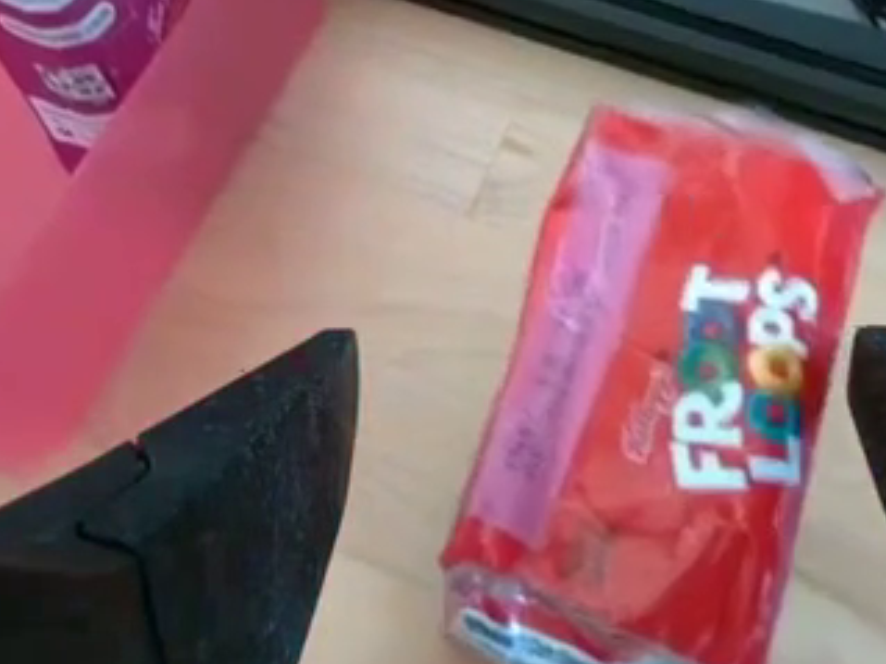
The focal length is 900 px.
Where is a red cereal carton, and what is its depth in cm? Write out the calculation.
Position in the image: (617, 548)
Edges: (509, 374), (811, 446)
Apparent size = √((811 − 509)² + (446 − 374)²) = 310 px
Actual size ≈ 3.8 cm
Distance = focal length × actual size / apparent size = 900 × 3.8 / 310 = 11.0 cm
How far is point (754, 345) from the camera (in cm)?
11.3
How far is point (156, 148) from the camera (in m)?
0.207
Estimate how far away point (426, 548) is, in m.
0.214
